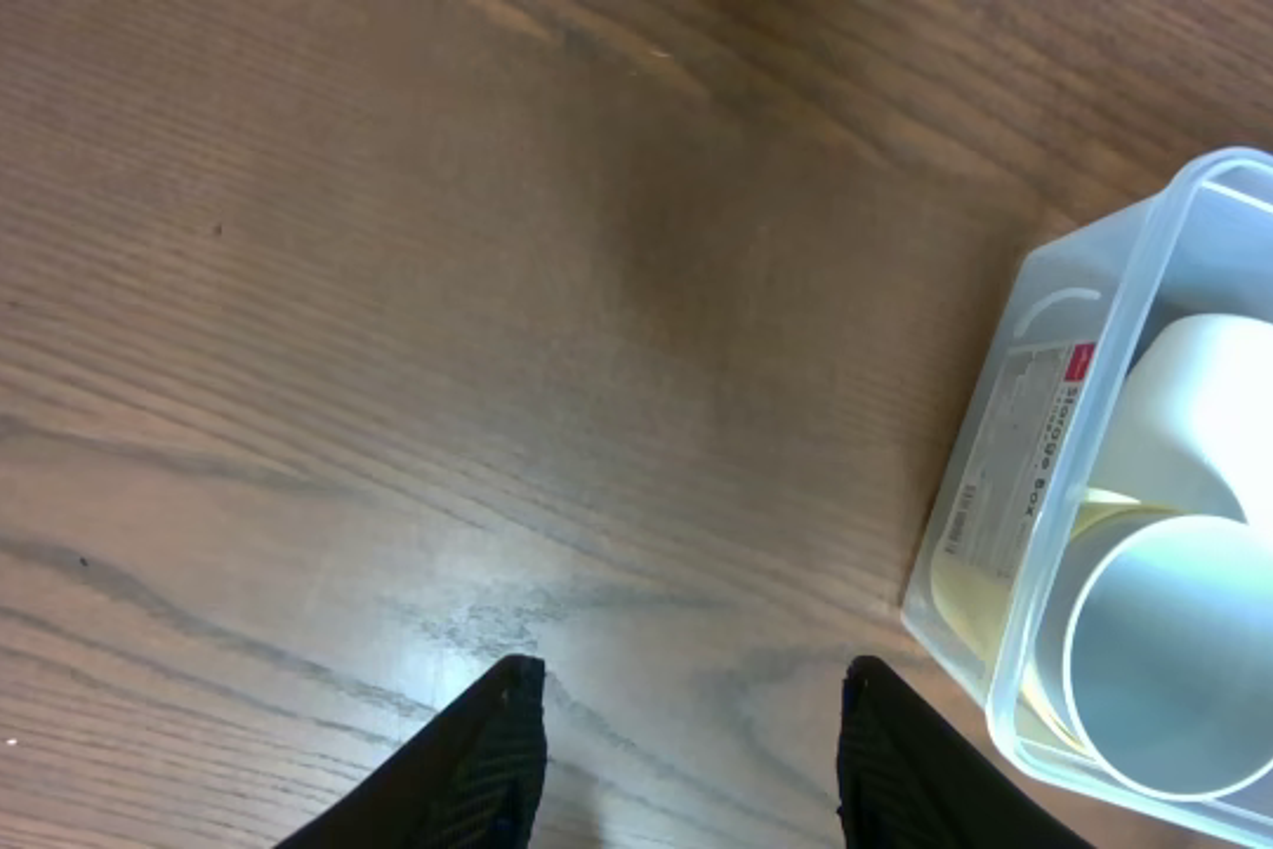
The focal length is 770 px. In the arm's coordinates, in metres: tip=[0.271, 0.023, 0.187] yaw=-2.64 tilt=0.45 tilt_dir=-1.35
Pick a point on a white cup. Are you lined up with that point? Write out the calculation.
White cup: at (1179, 640)
Going straight down, the gripper lands at: (607, 504)
Error right in the picture ≈ 0.162 m
Error up in the picture ≈ -0.029 m
Picture right, in the arm's axes = (cos(yaw), sin(yaw)) = (cos(-2.64), sin(-2.64)) = (-0.877, -0.481)
Picture up, in the arm's axes = (-sin(yaw), cos(yaw)) = (0.481, -0.877)
Move = error right × picture right + error up × picture up = 0.162 × (-0.877, -0.481) + (-0.029) × (0.481, -0.877) = (-0.156, -0.052) m
New position = tip + move = (0.271, 0.023) + (-0.156, -0.052) = (0.115, -0.029) m
Length of the move = √((-0.156)² + (-0.052)²) = 0.164 m
Lined up (within 0.02 m)? 0.164 ≥ 0.02, so no
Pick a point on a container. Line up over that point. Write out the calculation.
Container: at (1257, 244)
Going straight down, the gripper lands at: (607, 504)
Error right in the picture ≈ 0.198 m
Error up in the picture ≈ 0.089 m
Picture right, in the arm's axes = (cos(yaw), sin(yaw)) = (cos(-2.64), sin(-2.64)) = (-0.877, -0.481)
Picture up, in the arm's axes = (-sin(yaw), cos(yaw)) = (0.481, -0.877)
Move = error right × picture right + error up × picture up = 0.198 × (-0.877, -0.481) + 0.089 × (0.481, -0.877) = (-0.131, -0.173) m
New position = tip + move = (0.271, 0.023) + (-0.131, -0.173) = (0.140, -0.150) m
Length of the move = √((-0.131)² + (-0.173)²) = 0.217 m
Already lined up (within 0.02 m)? 0.217 ≥ 0.02, so no
